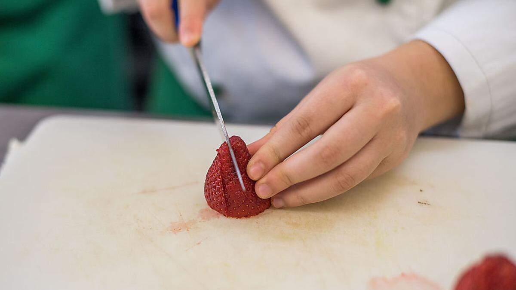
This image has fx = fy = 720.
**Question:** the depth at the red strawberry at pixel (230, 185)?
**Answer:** 14.9 inches

